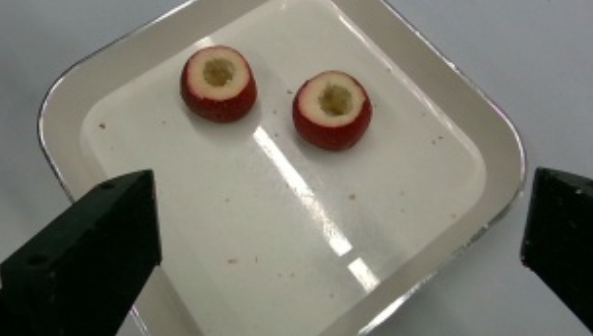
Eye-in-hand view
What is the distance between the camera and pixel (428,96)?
7.2 inches.

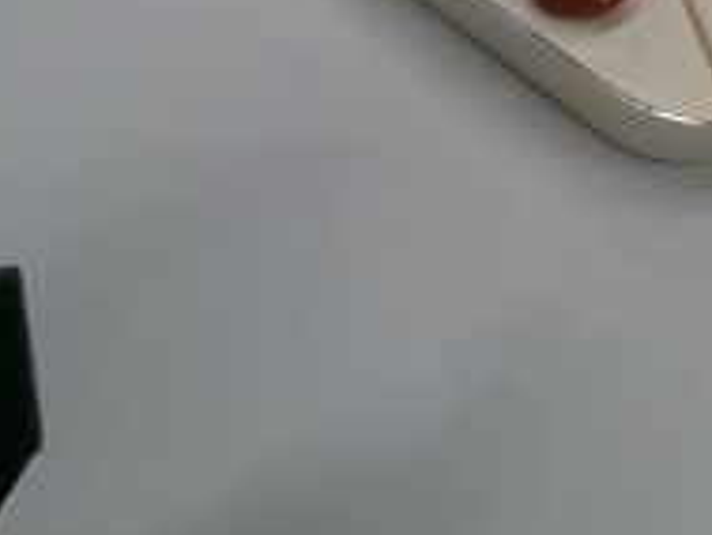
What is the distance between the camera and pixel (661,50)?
8.5 inches.

